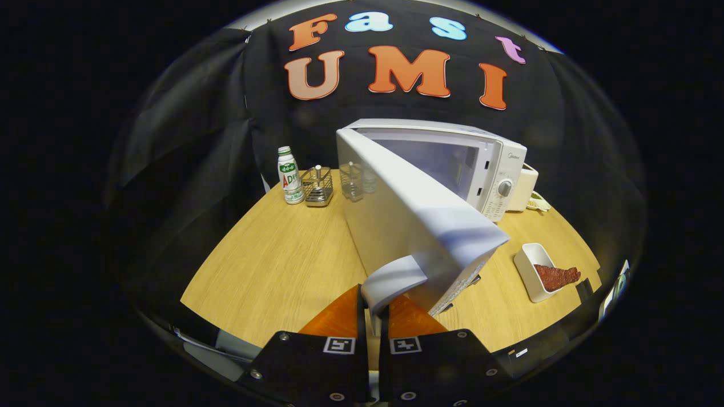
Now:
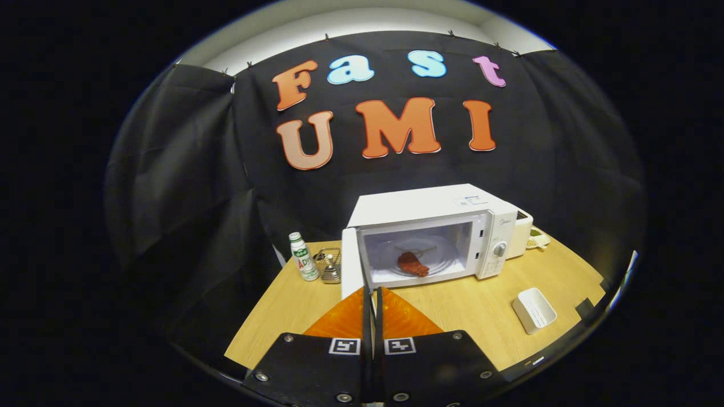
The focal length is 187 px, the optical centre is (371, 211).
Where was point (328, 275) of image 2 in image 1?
[314, 199]
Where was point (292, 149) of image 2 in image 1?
[296, 81]
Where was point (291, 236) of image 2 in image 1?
[280, 149]
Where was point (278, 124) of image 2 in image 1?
[286, 62]
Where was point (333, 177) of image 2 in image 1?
[334, 107]
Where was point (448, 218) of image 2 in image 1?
[454, 137]
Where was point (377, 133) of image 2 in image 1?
[387, 71]
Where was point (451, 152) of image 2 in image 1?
[461, 102]
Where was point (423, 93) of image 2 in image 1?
[440, 49]
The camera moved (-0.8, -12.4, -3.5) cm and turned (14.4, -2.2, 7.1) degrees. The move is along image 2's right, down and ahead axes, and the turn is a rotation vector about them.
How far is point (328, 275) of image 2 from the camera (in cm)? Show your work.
Same point in image 1: (314, 199)
Lens distortion: too large to triangulate
Depth by eye ~ 55.8 cm
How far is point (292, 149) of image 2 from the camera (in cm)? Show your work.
Same point in image 1: (296, 81)
Lens distortion: too large to triangulate
Depth by eye ~ 80.7 cm
